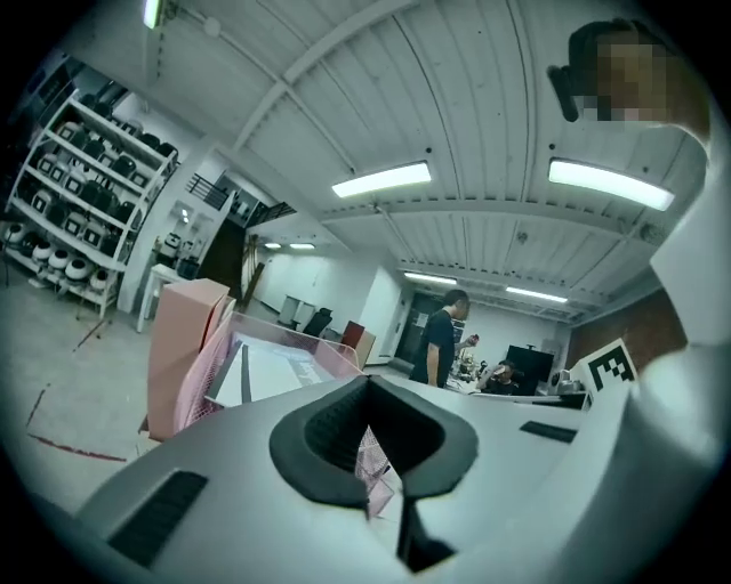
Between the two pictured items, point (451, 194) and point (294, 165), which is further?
point (294, 165)

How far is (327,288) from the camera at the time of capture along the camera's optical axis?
4.20 metres

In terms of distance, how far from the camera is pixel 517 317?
11.998 feet

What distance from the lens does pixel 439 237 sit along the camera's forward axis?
2.76 meters

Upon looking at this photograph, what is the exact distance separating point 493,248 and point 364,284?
256.0 centimetres

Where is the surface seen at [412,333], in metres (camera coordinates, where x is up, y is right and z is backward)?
(-1.245, 1.348, -4.819)

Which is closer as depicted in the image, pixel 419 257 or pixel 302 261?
pixel 419 257

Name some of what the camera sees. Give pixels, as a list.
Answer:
- organizer (189, 343)
- notebook (275, 368)

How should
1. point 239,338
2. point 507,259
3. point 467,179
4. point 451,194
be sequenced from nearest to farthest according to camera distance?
1. point 239,338
2. point 467,179
3. point 451,194
4. point 507,259

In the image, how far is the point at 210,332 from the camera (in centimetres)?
15.9

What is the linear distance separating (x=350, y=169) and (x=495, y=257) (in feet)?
9.02

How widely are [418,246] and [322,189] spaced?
2.07 m

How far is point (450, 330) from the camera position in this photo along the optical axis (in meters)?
1.29

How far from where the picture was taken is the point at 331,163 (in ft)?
6.47

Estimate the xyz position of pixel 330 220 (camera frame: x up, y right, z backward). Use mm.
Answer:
(1331, -674, -3088)

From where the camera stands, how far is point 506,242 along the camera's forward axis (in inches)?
84.43

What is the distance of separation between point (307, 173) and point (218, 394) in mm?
2968

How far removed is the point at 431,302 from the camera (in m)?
4.85
